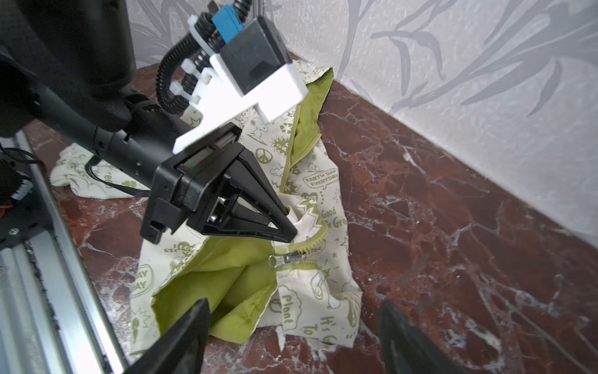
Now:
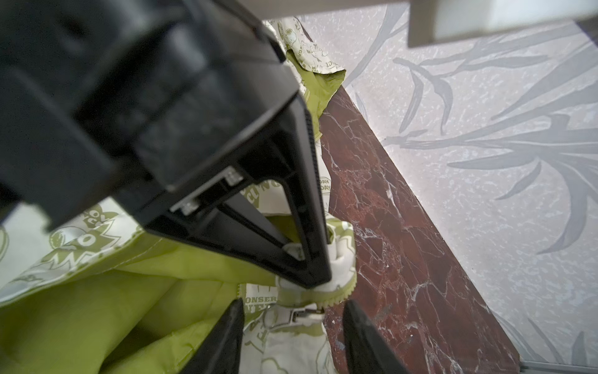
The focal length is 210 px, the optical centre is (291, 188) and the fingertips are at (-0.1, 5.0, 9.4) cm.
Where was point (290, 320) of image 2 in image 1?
[285, 262]
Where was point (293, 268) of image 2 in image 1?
[275, 232]
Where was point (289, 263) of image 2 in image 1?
[272, 231]
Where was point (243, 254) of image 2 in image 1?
[247, 233]
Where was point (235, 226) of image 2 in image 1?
[241, 222]
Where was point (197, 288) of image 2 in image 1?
[256, 273]
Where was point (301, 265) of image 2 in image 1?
[278, 230]
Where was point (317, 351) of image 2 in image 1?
[311, 278]
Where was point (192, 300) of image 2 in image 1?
[255, 281]
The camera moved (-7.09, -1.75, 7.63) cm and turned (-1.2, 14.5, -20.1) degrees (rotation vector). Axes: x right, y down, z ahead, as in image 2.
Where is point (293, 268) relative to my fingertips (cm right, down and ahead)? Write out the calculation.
Same point in image 1: (275, 232)
Lens distortion: small
Corrected for the turn = (275, 232) rotated by (1.2, -14.5, 20.1) degrees = (206, 212)
Parallax in x = 206 - 293 = -87 px
Pixels from centre = 206 - 291 = -85 px
Depth = (focal length * move right - pixels from centre * move ahead) / parallax = (210 * (-7.09) - (-85) * 7.63) / (-87) = (-1488.9 - (-648.55)) / (-87) = -840.35 / (-87) = 9.7 cm
Right of the camera: about 0.1 cm
Down from the camera: about 3.5 cm
From the fingertips = (right, down, depth) - fingertips = (0.1, 3.5, 9.7) - (-0.1, 5.0, 9.4) = (0.2, -1.5, 0.3) cm
Between the fingers? maybe
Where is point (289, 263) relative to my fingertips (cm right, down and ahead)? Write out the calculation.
Same point in image 1: (272, 231)
Lens distortion: small
Corrected for the turn = (272, 231) rotated by (1.2, -14.5, 20.1) degrees = (203, 210)
Parallax in x = 203 - 289 = -86 px
Pixels from centre = 203 - 291 = -88 px
Depth = (focal length * move right - pixels from centre * move ahead) / parallax = (210 * (-7.09) - (-88) * 7.63) / (-86) = (-1488.9 - (-671.44)) / (-86) = -817.46 / (-86) = 9.5 cm
Right of the camera: about -0.1 cm
Down from the camera: about 3.2 cm
From the fingertips = (right, down, depth) - fingertips = (-0.1, 3.2, 9.5) - (-0.1, 5.0, 9.4) = (0.0, -1.8, 0.1) cm
Between the fingers? maybe
